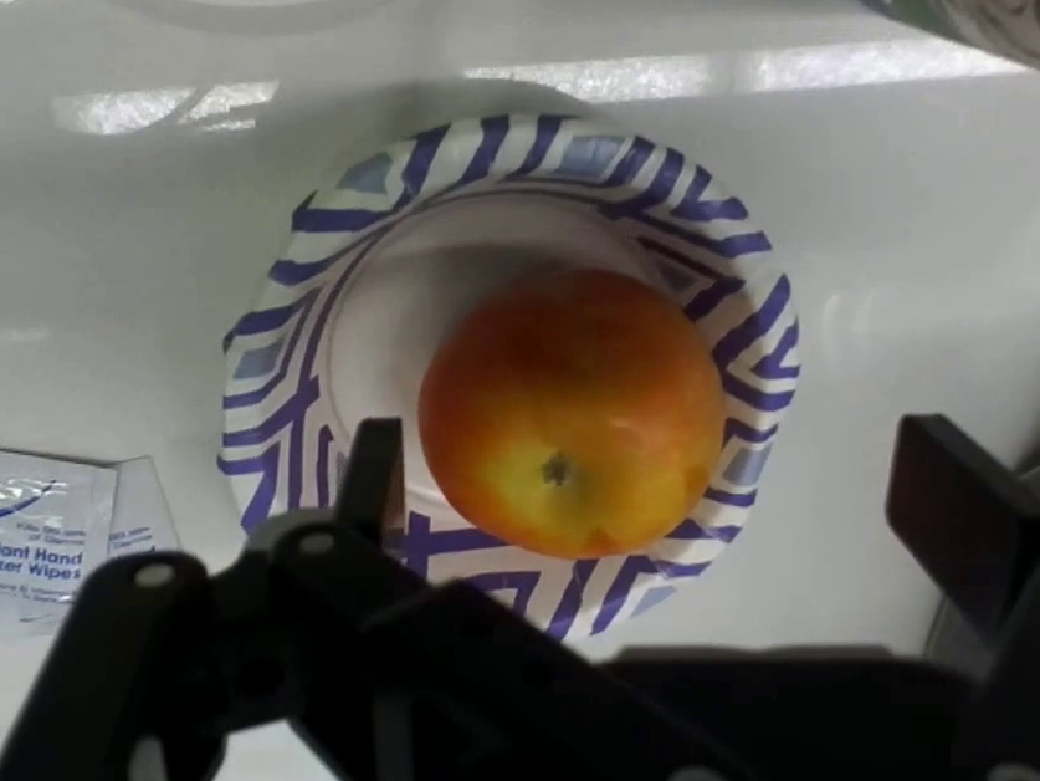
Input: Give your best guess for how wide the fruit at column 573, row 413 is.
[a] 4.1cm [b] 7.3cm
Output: [b] 7.3cm
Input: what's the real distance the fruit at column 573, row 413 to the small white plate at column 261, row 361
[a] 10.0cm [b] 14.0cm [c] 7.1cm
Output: [c] 7.1cm
